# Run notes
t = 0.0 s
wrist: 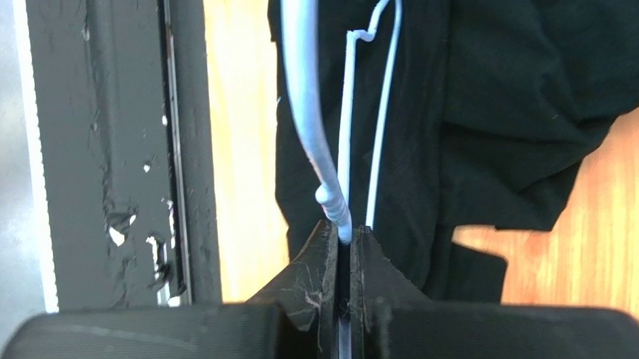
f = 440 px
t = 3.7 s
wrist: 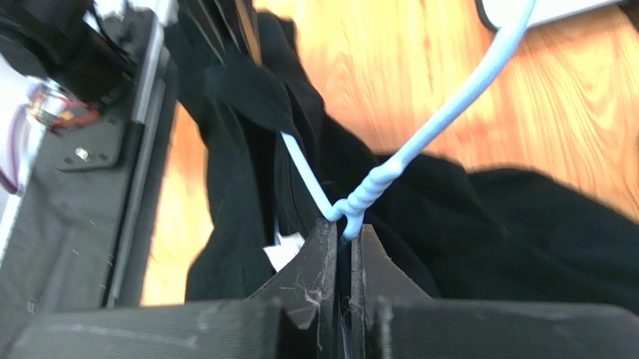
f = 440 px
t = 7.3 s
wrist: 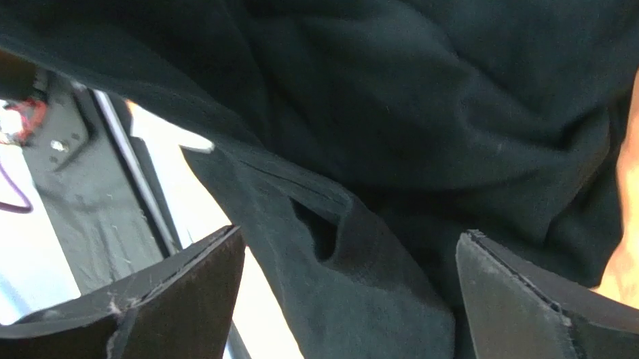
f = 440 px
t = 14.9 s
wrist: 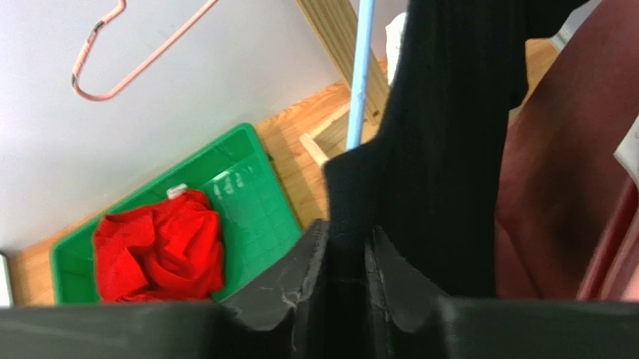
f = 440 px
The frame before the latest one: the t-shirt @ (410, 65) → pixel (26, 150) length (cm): 43.6
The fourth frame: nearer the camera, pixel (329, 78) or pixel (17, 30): pixel (17, 30)
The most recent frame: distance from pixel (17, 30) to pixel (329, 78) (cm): 39.8
